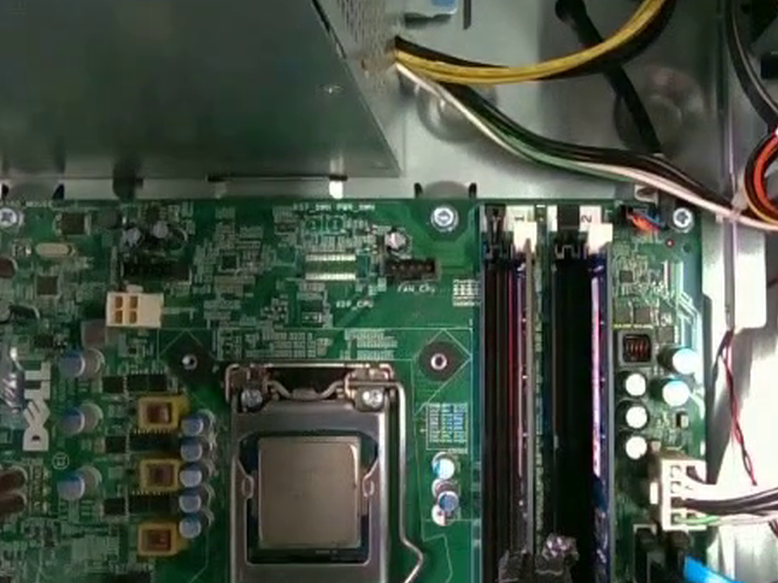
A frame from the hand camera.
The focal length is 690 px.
I'm curious how wide the processor socket at (x=309, y=487) is. [centimeters]
Answer:
Approximately 3.0 cm.
distance from camera to the processor socket at (x=309, y=487)? [centimeters]
Answer:
19.8 cm, roughly.
